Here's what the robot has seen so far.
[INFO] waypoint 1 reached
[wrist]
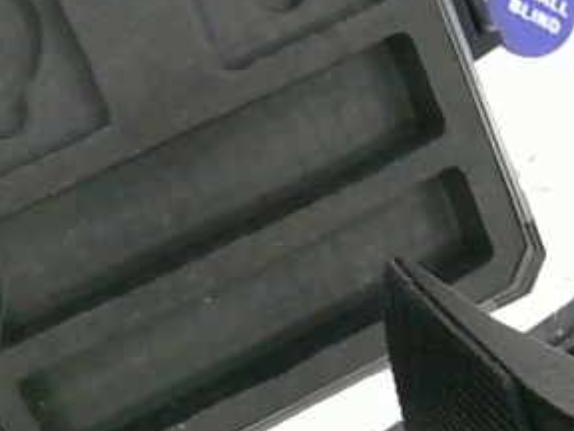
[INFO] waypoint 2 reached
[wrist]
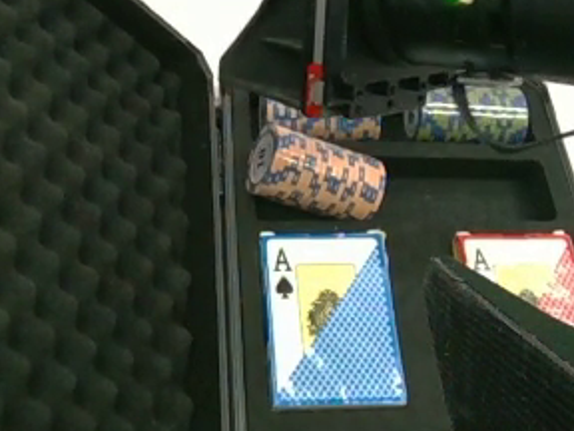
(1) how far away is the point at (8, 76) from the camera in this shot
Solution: 34.4 centimeters
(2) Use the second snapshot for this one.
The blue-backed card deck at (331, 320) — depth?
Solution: 39.9 centimeters
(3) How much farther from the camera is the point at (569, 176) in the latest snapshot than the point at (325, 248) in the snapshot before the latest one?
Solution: 17.0 centimeters
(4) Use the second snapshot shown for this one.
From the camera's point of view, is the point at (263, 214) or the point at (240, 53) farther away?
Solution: the point at (263, 214)
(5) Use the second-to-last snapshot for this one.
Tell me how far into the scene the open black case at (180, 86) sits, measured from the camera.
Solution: 25.6 centimeters
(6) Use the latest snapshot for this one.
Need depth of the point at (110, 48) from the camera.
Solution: 41.6 centimeters
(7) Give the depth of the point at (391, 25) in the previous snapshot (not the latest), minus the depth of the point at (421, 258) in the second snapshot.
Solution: -15.8 centimeters
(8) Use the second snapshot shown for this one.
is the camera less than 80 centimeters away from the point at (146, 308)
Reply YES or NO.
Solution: YES
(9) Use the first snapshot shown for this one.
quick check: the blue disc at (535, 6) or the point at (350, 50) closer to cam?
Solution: the point at (350, 50)
